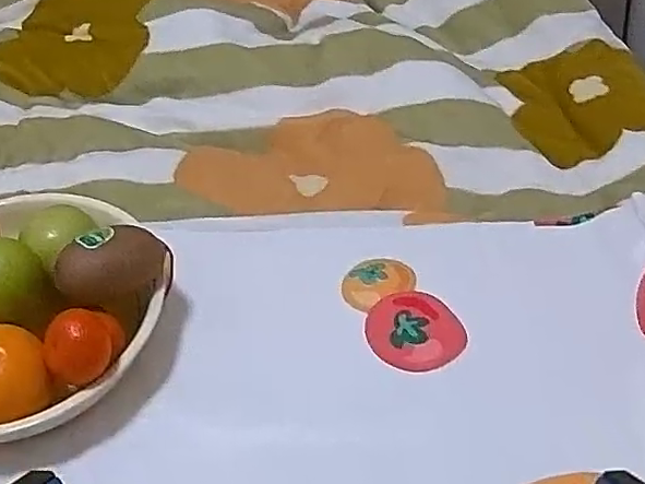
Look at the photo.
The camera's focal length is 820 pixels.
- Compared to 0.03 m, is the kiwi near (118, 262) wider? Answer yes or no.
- yes
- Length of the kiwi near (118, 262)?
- 0.067 m
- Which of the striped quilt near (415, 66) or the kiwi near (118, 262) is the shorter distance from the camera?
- the kiwi
